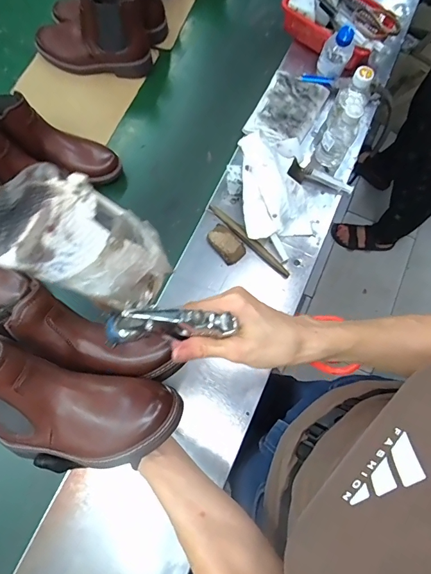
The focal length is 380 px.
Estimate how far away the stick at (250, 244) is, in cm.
69.6
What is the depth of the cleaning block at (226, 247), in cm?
69.2
